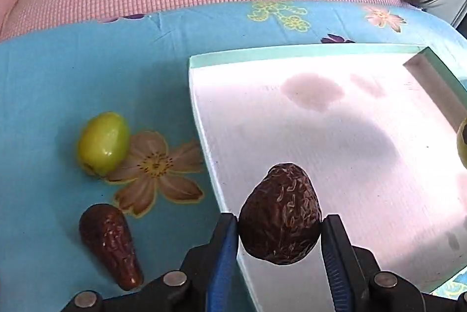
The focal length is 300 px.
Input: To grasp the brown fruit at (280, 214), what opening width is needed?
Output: roughly 0.034 meters
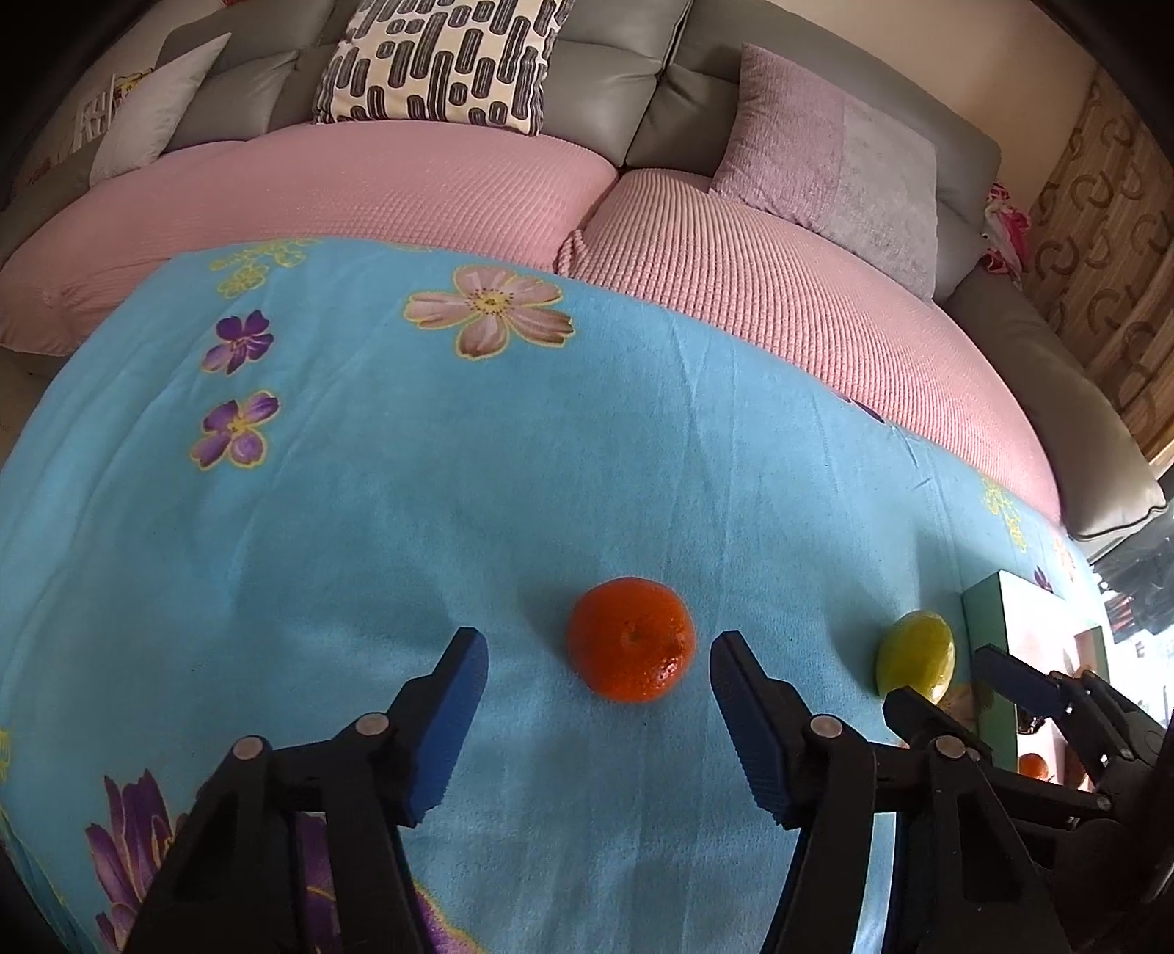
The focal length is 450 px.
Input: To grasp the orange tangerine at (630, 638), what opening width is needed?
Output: roughly 0.039 meters
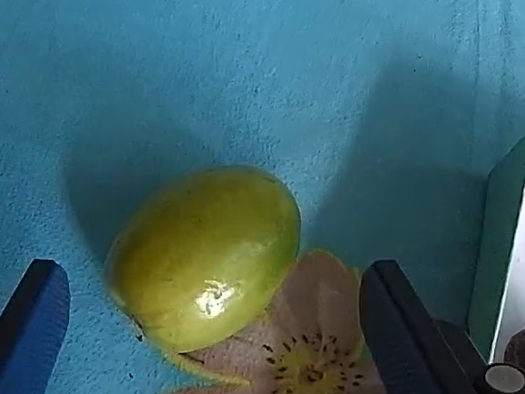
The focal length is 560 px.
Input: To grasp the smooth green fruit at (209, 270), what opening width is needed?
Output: roughly 0.048 meters
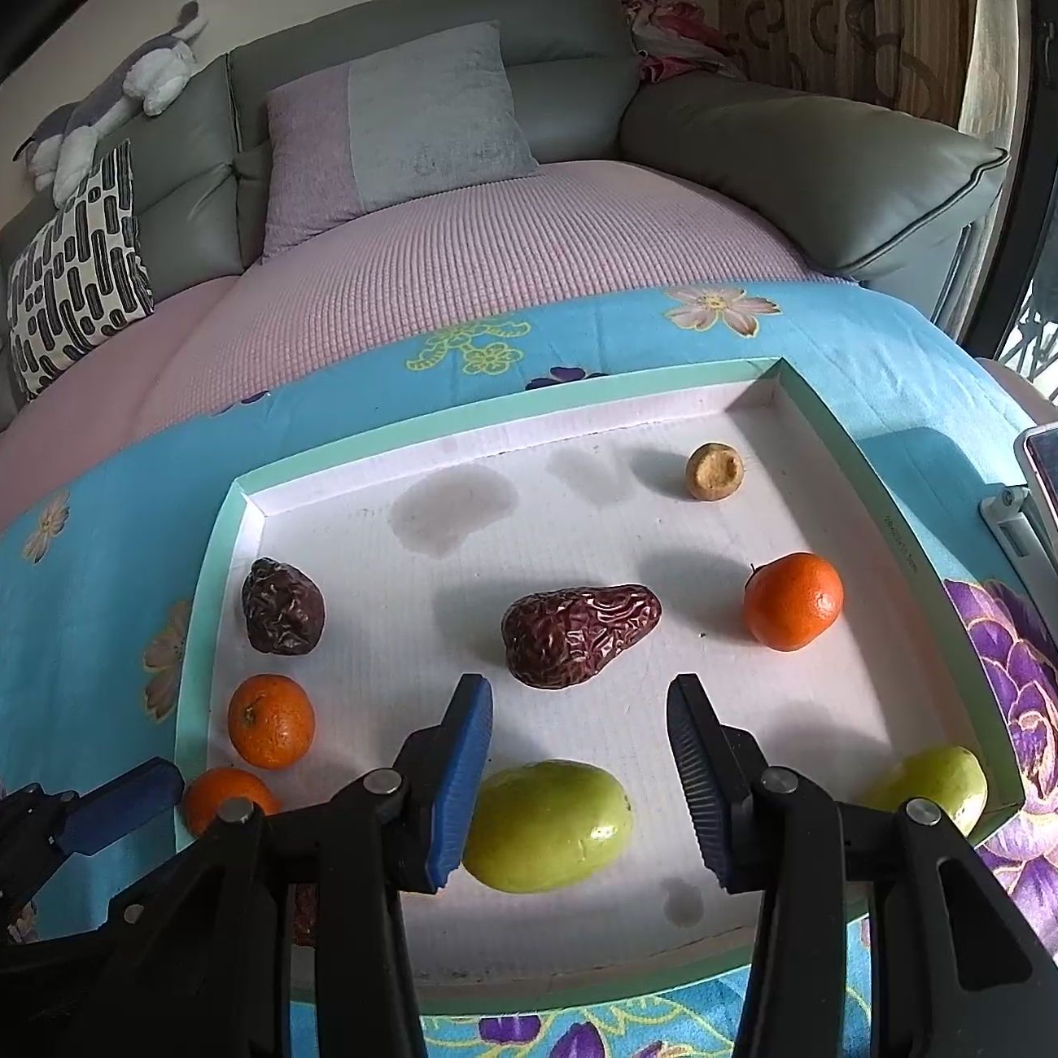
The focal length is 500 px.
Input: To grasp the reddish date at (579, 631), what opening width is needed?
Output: roughly 0.030 meters
